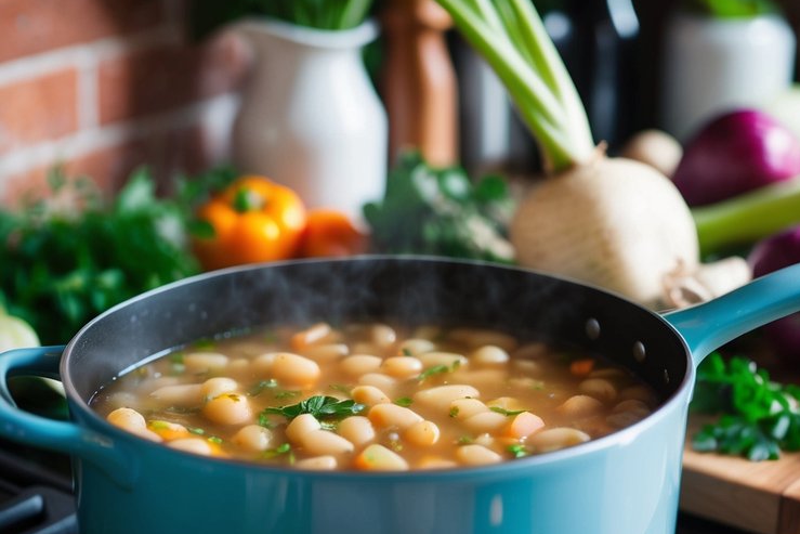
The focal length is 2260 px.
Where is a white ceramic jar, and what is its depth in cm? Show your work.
Position in the image: (313, 115)
Edges: (276, 21), (355, 218)
Apparent size = sqrt((355 - 276)**2 + (218 - 21)**2) = 212 px
Actual size ~ 13.1 cm
Depth = focal length * actual size / apparent size = 2260 * 13.1 / 212 = 139.7 cm
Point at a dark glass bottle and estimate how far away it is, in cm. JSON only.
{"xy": [606, 12], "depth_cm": 154.5}
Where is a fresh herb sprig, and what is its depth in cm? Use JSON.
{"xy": [782, 417], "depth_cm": 112.7}
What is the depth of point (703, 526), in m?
1.105
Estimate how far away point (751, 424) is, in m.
1.125
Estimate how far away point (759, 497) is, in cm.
108.4
